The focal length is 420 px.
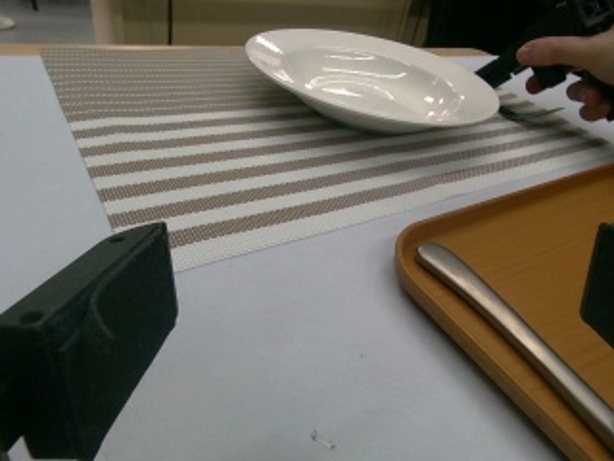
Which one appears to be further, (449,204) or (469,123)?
(469,123)

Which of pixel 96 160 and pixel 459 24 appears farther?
pixel 459 24

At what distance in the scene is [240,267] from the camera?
191mm

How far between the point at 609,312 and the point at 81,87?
13.48 inches

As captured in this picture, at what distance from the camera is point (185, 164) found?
0.25 m

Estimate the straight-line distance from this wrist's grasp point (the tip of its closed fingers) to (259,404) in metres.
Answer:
0.07

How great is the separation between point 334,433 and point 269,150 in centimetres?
18.8

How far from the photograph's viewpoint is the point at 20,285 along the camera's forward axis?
0.546 feet

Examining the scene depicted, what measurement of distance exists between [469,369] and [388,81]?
0.32m

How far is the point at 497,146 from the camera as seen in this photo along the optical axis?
347mm

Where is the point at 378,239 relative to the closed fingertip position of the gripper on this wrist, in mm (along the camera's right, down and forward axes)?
(22, 3, 111)

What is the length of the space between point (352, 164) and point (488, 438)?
186 millimetres

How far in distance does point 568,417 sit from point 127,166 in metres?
0.24

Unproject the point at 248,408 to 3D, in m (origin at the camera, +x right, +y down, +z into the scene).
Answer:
(-0.019, 0.059, 0.140)

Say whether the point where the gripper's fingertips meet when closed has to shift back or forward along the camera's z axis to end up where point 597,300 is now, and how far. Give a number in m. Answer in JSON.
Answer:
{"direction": "back", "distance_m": 0.023}

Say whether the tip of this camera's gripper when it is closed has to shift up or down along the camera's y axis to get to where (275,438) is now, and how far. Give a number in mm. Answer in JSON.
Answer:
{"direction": "down", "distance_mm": 64}

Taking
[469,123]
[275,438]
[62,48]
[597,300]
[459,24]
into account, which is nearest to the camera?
[597,300]

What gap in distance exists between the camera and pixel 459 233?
9.06 inches

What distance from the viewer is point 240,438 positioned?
132mm

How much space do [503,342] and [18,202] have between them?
0.23 meters

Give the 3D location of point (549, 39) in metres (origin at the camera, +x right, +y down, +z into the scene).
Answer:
(0.213, -0.168, 0.350)

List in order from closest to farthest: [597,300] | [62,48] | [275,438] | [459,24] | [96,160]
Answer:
[597,300] < [275,438] < [96,160] < [62,48] < [459,24]

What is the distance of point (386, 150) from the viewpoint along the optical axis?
12.04 inches

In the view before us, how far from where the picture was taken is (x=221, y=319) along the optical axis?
167 mm

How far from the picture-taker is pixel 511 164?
323 millimetres

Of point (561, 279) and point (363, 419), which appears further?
point (561, 279)

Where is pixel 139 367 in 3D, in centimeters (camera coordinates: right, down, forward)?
(-3.1, 2.5, 7.9)
